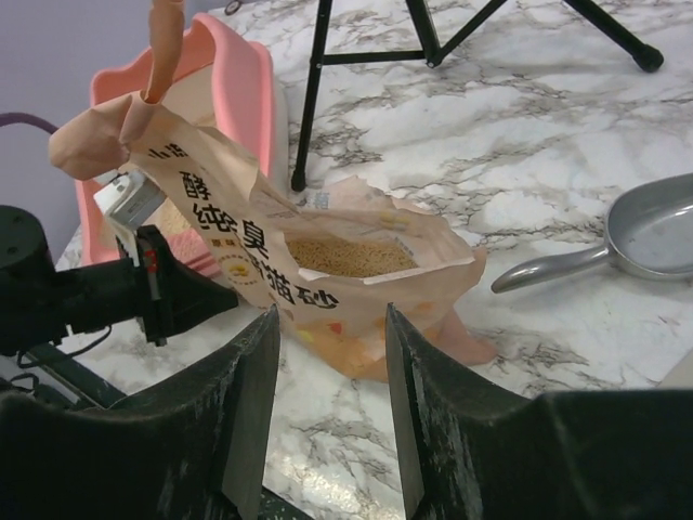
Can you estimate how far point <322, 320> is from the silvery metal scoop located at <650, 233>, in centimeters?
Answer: 28.9 cm
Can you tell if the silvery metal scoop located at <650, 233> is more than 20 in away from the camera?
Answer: no
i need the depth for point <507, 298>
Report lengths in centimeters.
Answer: 38.6 cm
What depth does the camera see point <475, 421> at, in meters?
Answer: 0.046 m
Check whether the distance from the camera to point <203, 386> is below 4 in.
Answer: yes
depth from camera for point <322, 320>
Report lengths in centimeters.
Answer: 28.5 cm
